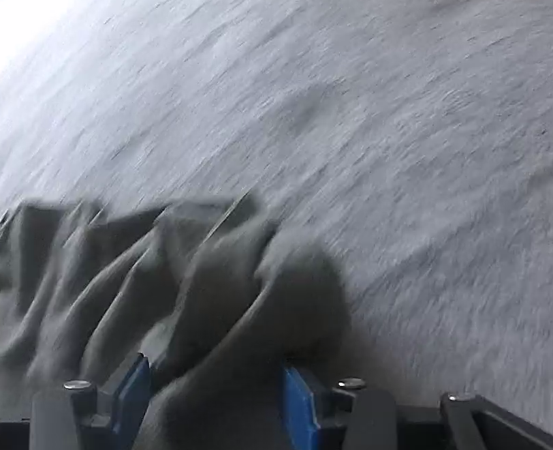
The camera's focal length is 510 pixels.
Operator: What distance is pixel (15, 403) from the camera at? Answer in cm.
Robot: 21.6
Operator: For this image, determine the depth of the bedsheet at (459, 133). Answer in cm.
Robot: 19.8
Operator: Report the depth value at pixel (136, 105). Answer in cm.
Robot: 34.4
